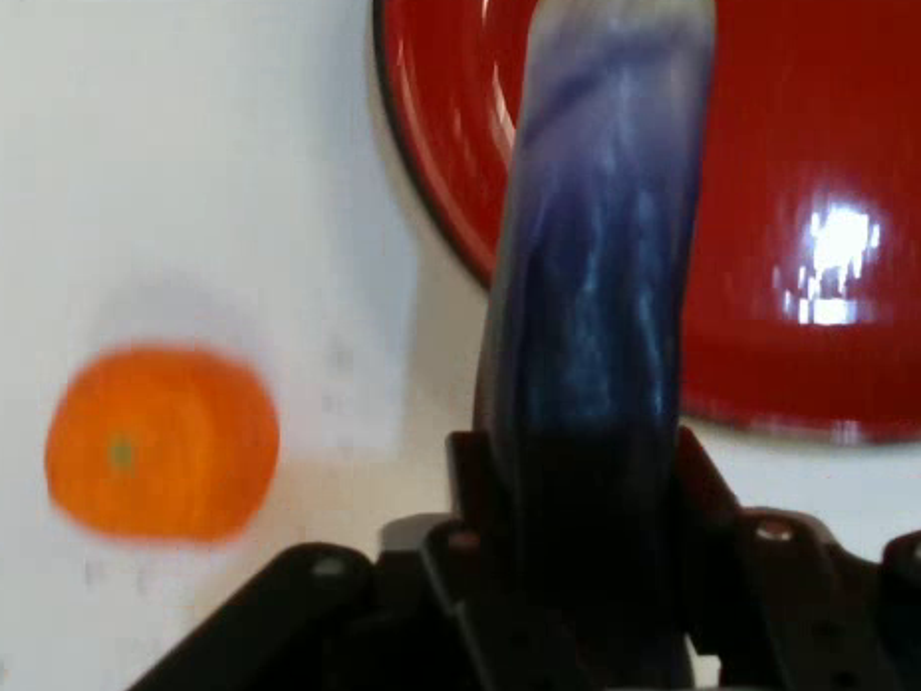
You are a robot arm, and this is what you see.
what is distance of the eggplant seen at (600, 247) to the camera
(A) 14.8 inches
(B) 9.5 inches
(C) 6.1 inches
(C)
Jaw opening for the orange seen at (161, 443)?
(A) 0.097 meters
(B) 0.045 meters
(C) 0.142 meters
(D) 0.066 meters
(D)
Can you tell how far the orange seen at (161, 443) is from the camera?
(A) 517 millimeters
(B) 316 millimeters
(B)
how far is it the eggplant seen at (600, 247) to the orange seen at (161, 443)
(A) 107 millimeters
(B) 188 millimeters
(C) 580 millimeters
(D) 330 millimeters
(B)
